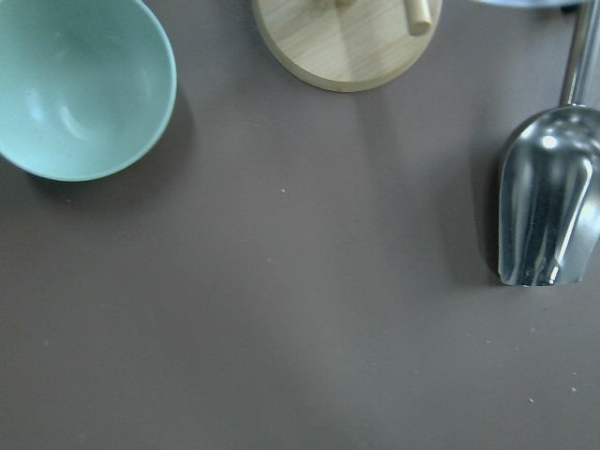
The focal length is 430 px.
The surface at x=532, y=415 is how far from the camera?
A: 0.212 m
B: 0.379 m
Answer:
B
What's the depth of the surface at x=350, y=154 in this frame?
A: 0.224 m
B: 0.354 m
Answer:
B
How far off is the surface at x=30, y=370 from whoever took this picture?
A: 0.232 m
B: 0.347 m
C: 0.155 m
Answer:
B
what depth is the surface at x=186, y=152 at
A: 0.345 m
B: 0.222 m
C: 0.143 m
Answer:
A
